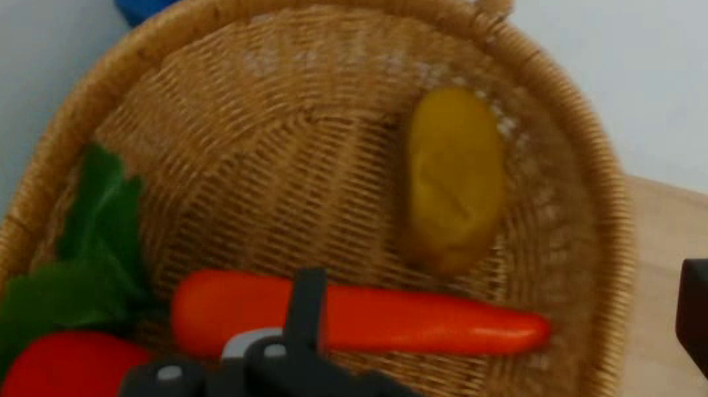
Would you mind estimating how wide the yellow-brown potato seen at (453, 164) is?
4.3 cm.
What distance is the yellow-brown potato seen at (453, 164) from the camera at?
36.0 cm.
